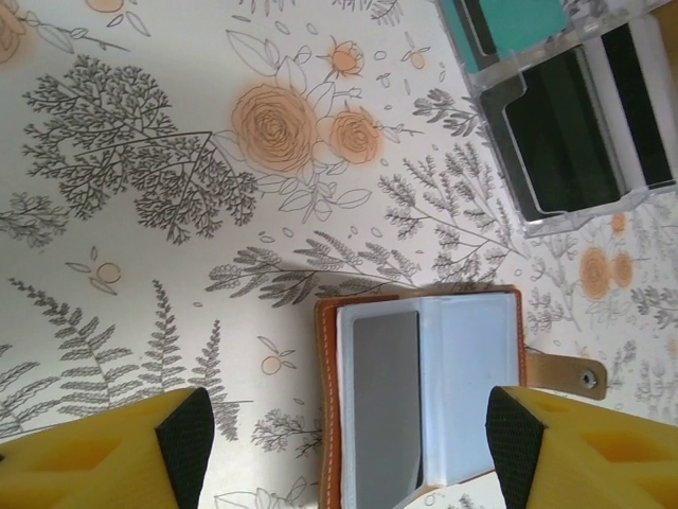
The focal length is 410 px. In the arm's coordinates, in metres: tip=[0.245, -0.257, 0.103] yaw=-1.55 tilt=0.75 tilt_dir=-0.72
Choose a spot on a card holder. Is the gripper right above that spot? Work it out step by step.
Card holder: at (533, 370)
Where the gripper would land: (234, 355)
Error right in the picture ≈ 0.181 m
Error up in the picture ≈ -0.027 m
Picture right, in the arm's axes = (cos(yaw), sin(yaw)) = (cos(-1.55), sin(-1.55)) = (0.021, -1.000)
Picture up, in the arm's axes = (-sin(yaw), cos(yaw)) = (1.000, 0.021)
Move = error right × picture right + error up × picture up = 0.181 × (0.021, -1.000) + (-0.027) × (1.000, 0.021) = (-0.023, -0.182) m
Target = tip + move = (0.245, -0.257) + (-0.023, -0.182) = (0.222, -0.439) m
Distance to move = √((-0.023)² + (-0.182)²) = 0.183 m
Lined up (within 0.02 m)? 0.183 ≥ 0.02, so no
